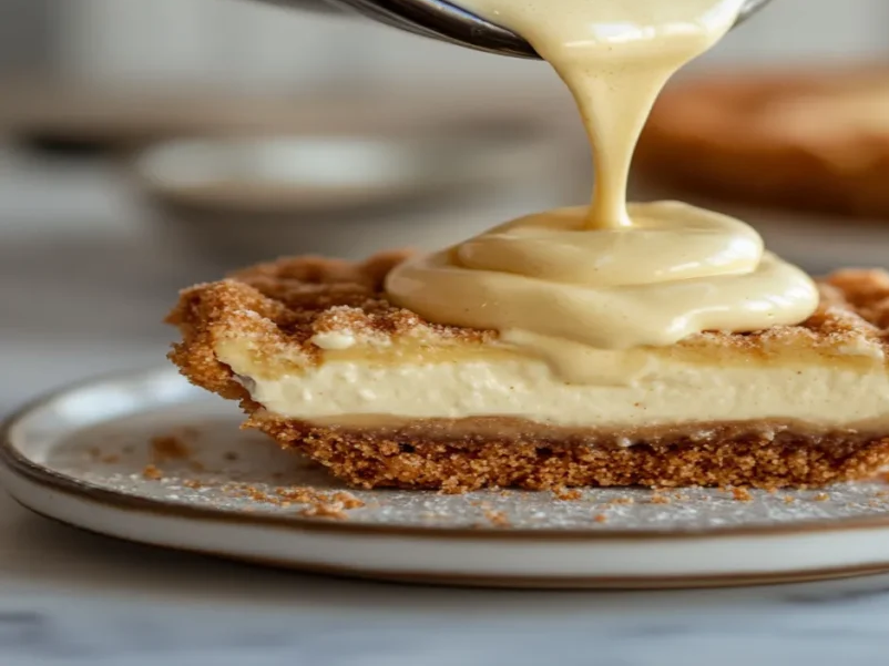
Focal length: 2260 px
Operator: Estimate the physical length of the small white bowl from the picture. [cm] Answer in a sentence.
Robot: That's around 11.0 cm.
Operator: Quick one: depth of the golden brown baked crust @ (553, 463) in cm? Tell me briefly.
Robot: Roughly 34.4 cm.
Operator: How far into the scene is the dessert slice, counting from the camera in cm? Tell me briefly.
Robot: Somewhere near 34.6 cm.
